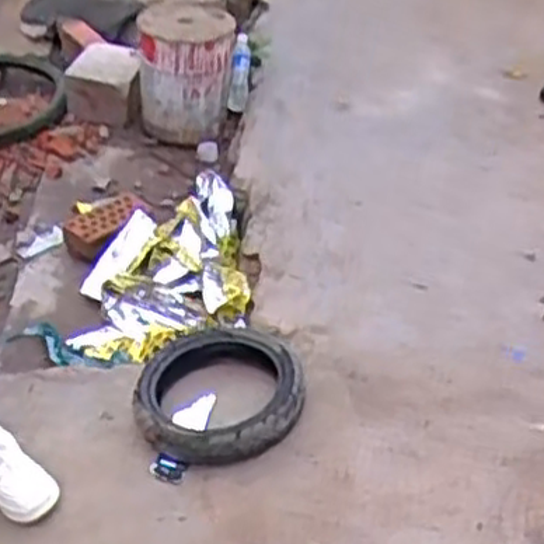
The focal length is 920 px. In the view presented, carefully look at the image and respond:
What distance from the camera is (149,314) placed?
2.286 m

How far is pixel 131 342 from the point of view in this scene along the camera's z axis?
216.6 centimetres

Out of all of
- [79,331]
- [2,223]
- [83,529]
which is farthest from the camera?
[2,223]

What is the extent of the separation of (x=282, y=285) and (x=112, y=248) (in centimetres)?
48.3

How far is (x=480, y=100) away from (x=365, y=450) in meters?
1.407

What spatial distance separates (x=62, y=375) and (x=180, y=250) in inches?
23.47

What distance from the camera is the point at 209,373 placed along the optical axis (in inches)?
75.73

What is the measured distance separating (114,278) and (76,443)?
0.626 meters

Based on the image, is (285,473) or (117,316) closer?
(285,473)

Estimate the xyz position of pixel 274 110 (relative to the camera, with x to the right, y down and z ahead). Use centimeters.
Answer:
(0.3, -46.3, 277.7)

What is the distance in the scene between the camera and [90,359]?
211.7cm

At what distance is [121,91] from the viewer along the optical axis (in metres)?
2.813

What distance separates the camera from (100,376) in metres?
2.000

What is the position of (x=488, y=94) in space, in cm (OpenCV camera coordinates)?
(62.7, -50.7, 282.6)

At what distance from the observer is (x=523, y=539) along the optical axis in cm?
158.9

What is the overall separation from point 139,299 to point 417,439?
2.829 feet

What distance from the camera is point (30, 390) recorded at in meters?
1.955

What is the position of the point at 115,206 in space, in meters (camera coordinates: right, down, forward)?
(-0.435, -0.178, 2.592)

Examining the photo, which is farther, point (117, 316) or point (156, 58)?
point (156, 58)

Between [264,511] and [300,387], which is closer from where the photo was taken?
[264,511]

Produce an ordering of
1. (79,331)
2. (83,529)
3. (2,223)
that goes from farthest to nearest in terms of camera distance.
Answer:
(2,223)
(79,331)
(83,529)

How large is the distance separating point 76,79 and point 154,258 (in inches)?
27.58

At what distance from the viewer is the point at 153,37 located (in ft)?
9.220
